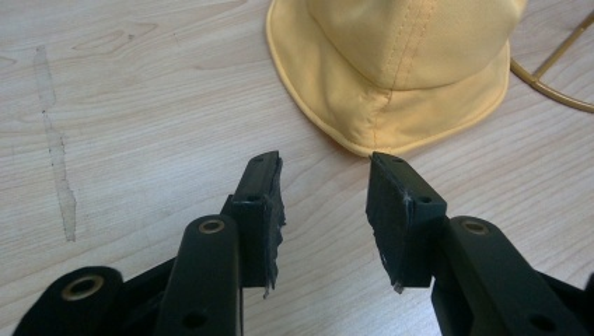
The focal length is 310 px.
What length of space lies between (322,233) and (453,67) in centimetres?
11.3

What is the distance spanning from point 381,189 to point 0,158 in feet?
0.740

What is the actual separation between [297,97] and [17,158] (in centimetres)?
17.7

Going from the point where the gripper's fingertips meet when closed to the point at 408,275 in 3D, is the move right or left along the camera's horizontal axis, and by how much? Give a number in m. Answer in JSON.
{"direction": "right", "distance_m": 0.020}

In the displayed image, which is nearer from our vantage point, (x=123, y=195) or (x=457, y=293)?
(x=457, y=293)

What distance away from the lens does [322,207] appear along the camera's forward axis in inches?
7.21

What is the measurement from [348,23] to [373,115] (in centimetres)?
5.0

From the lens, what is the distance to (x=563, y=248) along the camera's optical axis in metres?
0.182

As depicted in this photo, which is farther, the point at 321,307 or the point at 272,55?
the point at 272,55

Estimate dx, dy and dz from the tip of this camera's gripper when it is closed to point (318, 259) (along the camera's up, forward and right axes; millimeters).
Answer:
(-44, 58, 3)

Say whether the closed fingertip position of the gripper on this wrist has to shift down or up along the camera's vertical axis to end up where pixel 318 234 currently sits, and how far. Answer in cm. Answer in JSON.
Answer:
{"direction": "down", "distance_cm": 3.1}

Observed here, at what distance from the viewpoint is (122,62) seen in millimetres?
216

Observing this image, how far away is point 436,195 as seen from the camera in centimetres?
7.8

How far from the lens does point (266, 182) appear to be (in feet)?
0.283

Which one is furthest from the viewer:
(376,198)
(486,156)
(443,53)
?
(486,156)

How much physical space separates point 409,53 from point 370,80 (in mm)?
24

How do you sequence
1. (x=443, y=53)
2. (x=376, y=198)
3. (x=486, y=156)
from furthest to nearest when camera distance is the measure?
(x=486, y=156) → (x=443, y=53) → (x=376, y=198)

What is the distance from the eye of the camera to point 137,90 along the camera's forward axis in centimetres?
20.7

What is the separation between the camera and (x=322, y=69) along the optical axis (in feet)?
0.624

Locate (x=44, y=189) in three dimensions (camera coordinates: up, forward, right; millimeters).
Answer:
(-13, 178, -150)

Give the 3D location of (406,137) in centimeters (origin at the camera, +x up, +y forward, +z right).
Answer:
(1.8, 18.4, 6.6)

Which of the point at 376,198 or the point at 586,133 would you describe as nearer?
the point at 376,198

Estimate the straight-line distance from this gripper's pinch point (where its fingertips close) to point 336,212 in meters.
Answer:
0.073

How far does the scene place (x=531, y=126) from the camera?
0.212 m

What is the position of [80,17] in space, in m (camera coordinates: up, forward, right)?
(0.115, 0.230, -0.165)

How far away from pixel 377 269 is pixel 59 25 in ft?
0.925

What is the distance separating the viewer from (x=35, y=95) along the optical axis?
0.202m
